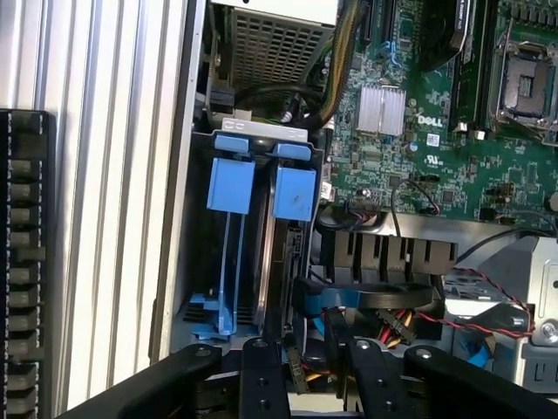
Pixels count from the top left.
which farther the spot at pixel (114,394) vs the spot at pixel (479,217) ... The spot at pixel (479,217).
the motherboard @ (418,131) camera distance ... 13.2 inches.
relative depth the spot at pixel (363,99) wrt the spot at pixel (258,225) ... 4.6 inches.
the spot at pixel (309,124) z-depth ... 9.8 inches.
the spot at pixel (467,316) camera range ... 10.2 inches.
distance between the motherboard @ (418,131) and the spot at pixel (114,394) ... 13.2 inches.
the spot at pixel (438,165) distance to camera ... 13.4 inches.
